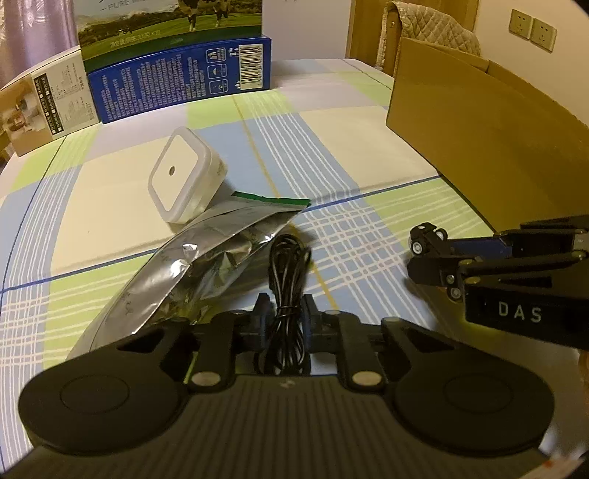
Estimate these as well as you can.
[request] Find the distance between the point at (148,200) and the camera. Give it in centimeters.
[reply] 23.3 cm
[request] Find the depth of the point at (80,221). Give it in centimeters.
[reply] 21.2 cm
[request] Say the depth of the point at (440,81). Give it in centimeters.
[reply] 22.5 cm
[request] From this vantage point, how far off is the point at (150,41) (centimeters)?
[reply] 28.3 cm
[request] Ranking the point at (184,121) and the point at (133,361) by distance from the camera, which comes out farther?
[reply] the point at (184,121)
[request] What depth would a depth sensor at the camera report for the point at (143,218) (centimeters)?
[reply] 21.8 cm
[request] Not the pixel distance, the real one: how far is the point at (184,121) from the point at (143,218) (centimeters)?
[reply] 18.0 cm
